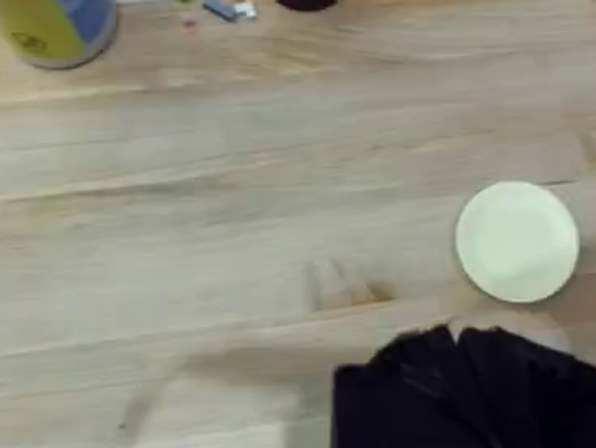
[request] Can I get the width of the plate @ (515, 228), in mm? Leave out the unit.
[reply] 113
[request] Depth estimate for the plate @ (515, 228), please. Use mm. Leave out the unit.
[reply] 558
